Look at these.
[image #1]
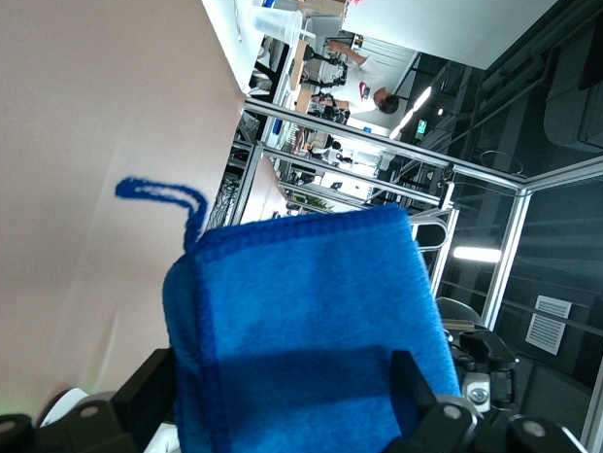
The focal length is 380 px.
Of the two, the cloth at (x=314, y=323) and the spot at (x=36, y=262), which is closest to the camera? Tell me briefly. The cloth at (x=314, y=323) is closer to the camera.
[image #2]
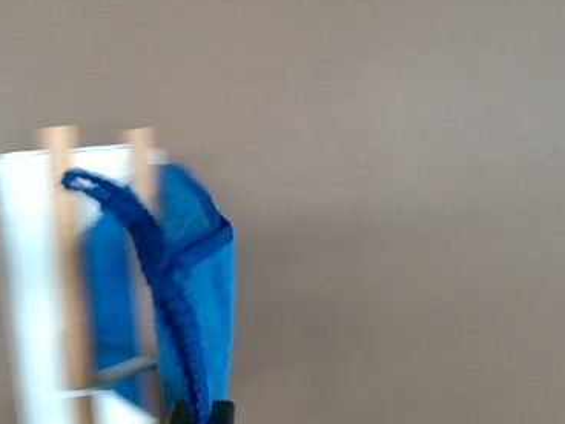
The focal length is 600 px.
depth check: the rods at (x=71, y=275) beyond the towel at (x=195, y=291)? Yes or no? Yes
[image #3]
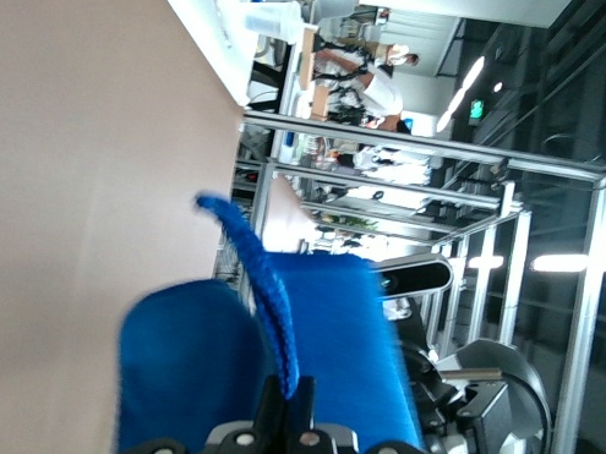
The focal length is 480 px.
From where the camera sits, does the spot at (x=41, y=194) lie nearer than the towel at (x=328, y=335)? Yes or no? No
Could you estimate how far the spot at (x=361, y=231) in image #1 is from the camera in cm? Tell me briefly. About 15.6 cm from the camera.
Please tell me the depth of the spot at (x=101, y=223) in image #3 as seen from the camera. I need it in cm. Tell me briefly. 81.2 cm, roughly.
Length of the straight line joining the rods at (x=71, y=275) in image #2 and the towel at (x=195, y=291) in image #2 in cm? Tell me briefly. Roughly 24.5 cm in a straight line.
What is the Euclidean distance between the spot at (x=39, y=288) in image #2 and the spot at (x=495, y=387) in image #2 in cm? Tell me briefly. Around 38.3 cm.
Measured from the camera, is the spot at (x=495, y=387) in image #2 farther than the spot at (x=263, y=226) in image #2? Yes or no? Yes
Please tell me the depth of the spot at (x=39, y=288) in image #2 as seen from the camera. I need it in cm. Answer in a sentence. The camera is 37.4 cm from the spot at (x=39, y=288) in image #2.
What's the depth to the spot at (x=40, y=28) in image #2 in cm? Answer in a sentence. The camera is 38.1 cm from the spot at (x=40, y=28) in image #2.
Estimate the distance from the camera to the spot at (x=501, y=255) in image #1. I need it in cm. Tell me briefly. The spot at (x=501, y=255) in image #1 sits about 138.3 cm away.
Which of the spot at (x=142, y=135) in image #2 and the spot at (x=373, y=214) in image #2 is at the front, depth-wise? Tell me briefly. Closer: the spot at (x=142, y=135) in image #2
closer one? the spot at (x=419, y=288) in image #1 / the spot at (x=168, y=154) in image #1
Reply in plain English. The spot at (x=419, y=288) in image #1, by the look of it.
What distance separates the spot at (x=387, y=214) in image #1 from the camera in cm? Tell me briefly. Estimated at 15.8 cm.
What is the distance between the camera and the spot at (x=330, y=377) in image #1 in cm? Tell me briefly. Approximately 14.8 cm.
